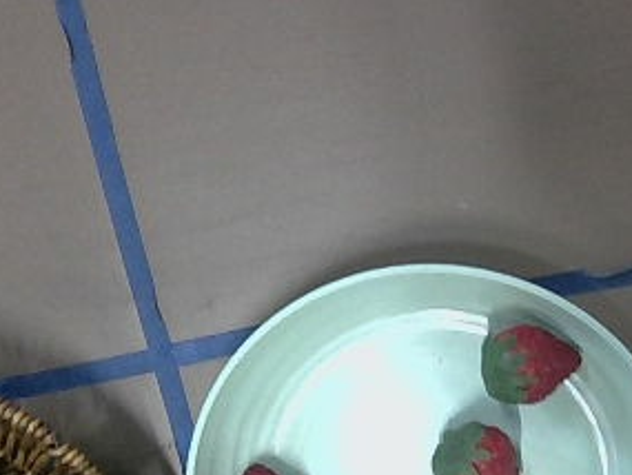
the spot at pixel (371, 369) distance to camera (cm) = 40.9
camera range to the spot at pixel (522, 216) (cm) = 39.5
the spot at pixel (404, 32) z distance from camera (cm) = 39.2
